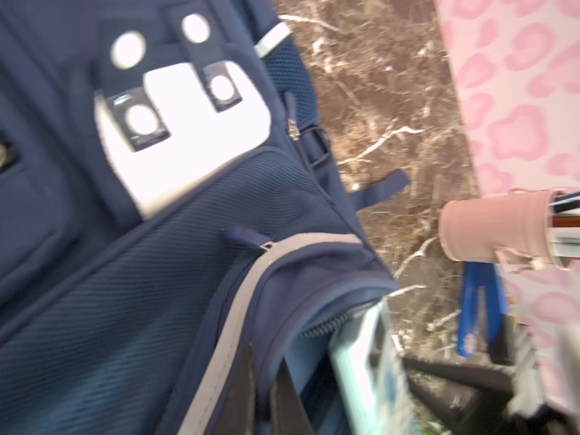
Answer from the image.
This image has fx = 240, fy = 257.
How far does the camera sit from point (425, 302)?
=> 39.0 cm from the camera.
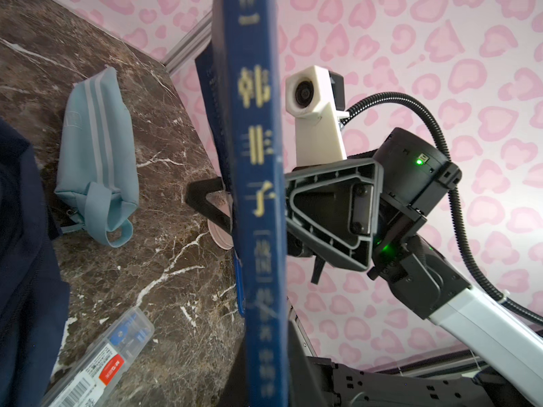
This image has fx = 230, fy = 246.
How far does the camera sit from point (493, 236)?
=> 53.8 cm from the camera.
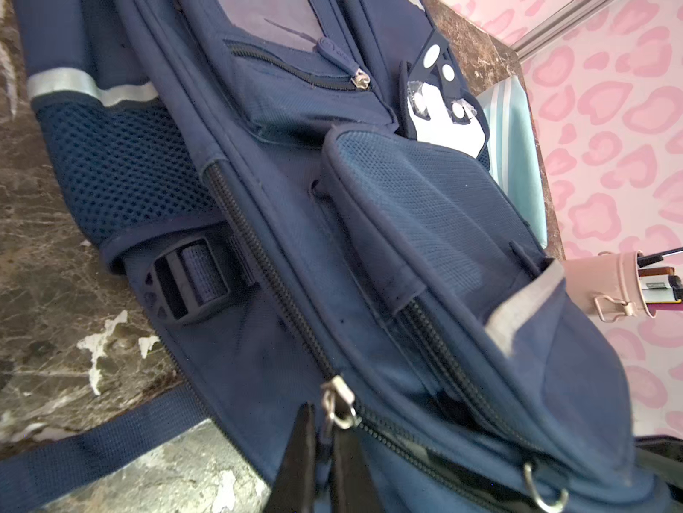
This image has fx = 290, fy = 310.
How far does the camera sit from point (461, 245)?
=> 13.9 cm from the camera.
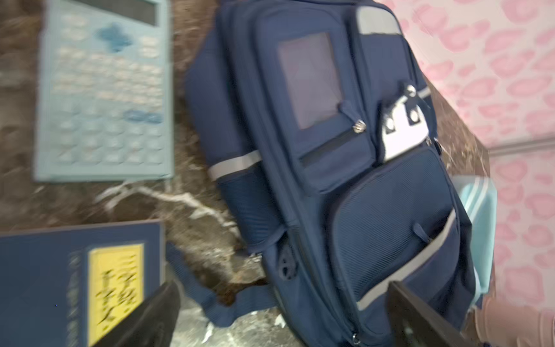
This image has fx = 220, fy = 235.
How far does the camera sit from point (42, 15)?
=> 16.3 cm from the camera.
